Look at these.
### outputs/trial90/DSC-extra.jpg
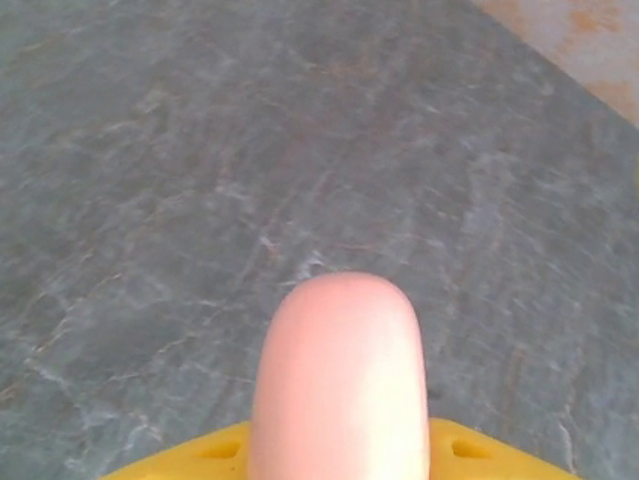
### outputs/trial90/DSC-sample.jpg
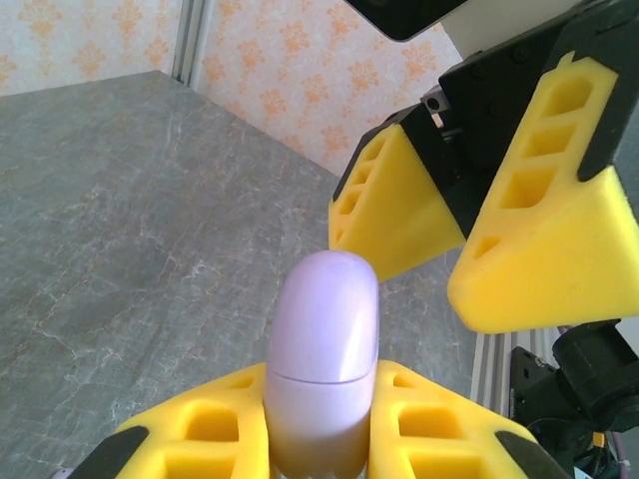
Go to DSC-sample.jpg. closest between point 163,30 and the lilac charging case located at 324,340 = lilac charging case located at 324,340
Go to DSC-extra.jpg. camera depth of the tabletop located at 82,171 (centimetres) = 35.4
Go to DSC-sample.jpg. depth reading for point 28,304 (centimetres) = 33.0
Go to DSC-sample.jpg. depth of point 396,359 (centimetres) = 43.9
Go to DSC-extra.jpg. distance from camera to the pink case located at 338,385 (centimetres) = 6.3
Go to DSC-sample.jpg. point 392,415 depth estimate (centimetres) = 6.7
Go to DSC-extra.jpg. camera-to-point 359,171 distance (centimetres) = 41.3
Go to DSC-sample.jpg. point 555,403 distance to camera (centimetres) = 40.6
